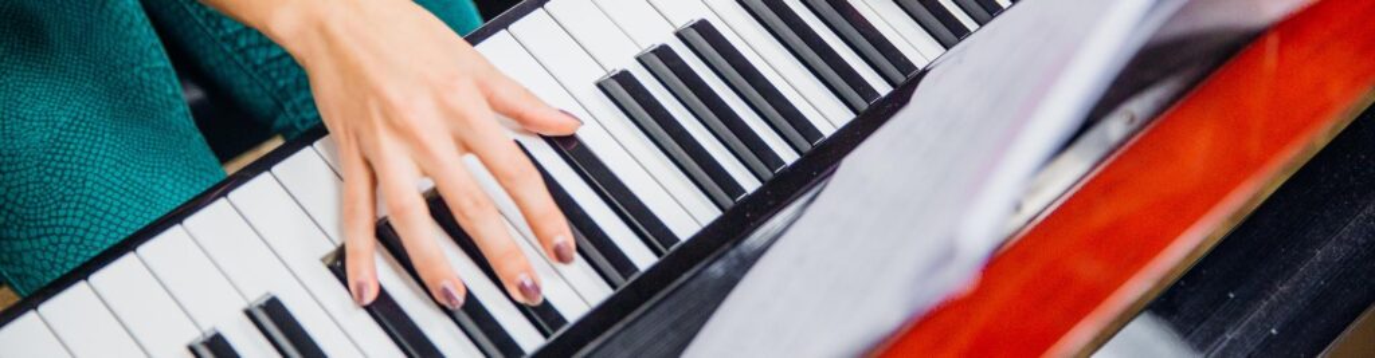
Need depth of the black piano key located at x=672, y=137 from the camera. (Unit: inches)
37.5 in
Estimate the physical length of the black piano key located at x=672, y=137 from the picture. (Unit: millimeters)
90 mm
